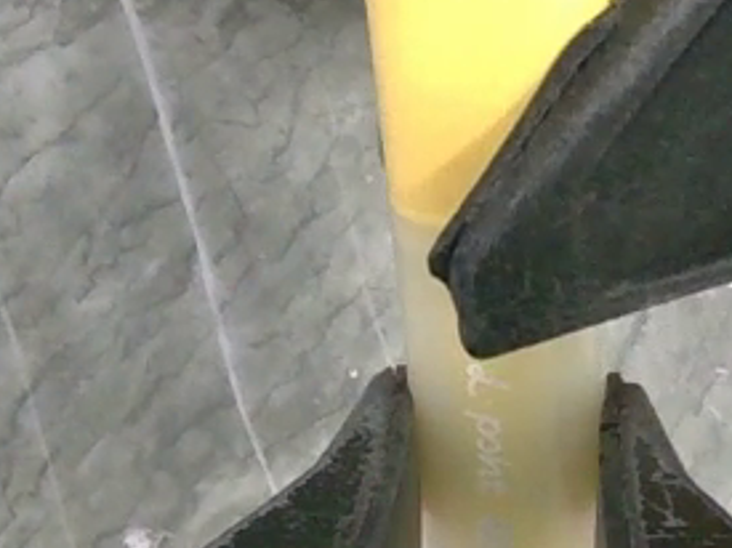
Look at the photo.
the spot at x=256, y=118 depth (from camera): 26.9 cm
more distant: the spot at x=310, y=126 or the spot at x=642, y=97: The spot at x=310, y=126
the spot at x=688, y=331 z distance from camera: 28.9 cm
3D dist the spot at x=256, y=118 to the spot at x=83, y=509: 9.2 cm
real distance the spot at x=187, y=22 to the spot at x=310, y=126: 3.5 cm
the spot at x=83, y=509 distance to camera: 23.9 cm
